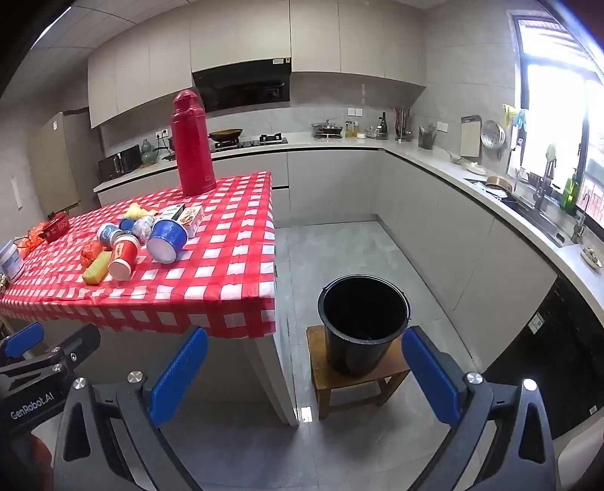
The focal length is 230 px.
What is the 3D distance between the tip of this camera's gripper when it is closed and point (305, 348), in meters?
1.17

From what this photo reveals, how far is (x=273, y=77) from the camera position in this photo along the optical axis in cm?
164.5

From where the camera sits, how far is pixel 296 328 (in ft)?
4.36

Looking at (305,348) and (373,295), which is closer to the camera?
(373,295)

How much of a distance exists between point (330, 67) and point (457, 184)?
152.6 cm

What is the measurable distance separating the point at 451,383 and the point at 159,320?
1.397ft

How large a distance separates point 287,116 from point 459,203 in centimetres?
189.4

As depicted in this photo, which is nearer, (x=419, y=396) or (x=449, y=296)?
(x=419, y=396)

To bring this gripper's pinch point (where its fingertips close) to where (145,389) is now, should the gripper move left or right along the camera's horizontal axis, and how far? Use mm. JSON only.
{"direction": "left", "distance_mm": 59}

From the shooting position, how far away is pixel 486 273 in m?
0.90

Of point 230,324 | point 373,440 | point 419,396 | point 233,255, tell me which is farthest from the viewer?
point 419,396

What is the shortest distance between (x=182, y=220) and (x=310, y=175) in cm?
166.0

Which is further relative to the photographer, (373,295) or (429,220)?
(429,220)

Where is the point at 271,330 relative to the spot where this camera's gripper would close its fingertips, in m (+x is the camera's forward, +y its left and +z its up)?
(0.257, 0.056, -0.085)

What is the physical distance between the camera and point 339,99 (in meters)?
2.01

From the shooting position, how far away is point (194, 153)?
2.133 ft

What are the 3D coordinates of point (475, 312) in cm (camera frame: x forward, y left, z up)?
(100.6, -95.4, -29.0)

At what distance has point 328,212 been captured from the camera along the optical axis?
87.72 inches

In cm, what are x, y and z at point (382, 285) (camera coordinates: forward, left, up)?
(64.3, -22.8, -7.2)

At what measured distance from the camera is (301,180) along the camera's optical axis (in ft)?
6.54

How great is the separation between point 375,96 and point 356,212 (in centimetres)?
136.1

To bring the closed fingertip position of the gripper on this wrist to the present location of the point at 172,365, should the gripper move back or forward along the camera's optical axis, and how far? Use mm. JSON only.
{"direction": "back", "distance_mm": 52}

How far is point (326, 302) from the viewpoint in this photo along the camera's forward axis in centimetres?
61.6

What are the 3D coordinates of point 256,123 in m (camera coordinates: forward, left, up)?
(2.097, 0.493, 1.434)

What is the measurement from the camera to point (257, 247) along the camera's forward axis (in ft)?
1.45

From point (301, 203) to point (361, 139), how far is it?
941 millimetres

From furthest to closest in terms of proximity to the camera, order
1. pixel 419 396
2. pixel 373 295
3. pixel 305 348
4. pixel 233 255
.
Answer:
pixel 305 348, pixel 419 396, pixel 373 295, pixel 233 255
